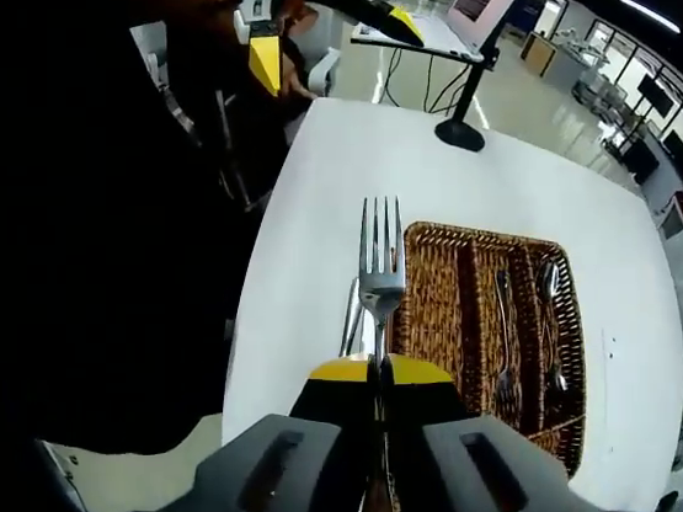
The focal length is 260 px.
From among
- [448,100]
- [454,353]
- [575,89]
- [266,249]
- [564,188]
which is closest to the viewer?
[454,353]

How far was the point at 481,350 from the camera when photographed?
226 mm

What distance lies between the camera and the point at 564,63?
2174 millimetres

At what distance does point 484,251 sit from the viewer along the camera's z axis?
319mm

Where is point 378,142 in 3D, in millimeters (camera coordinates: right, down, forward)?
(61, -198, 420)

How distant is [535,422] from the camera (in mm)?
188

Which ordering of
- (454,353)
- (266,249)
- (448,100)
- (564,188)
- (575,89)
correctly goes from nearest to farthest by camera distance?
(454,353) < (266,249) < (564,188) < (448,100) < (575,89)

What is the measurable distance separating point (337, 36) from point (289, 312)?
1097 millimetres

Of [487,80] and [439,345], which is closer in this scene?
[439,345]

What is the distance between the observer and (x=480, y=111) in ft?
6.631

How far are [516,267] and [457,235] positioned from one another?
104 mm

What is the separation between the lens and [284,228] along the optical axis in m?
0.338

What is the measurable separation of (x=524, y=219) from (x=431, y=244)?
0.672 feet

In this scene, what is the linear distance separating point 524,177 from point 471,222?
8.04 inches

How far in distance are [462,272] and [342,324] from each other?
15.8cm

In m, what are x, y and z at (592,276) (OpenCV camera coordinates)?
(0.462, 0.047, 0.315)

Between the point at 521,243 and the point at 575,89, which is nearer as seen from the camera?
the point at 521,243

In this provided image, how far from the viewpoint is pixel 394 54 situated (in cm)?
235.0

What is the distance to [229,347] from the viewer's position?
28.0 centimetres

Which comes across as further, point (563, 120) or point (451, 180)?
point (563, 120)

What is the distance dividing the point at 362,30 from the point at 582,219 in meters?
0.611

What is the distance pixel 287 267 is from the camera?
314 millimetres

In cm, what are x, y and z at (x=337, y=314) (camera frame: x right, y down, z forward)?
(-0.5, 6.6, 29.1)
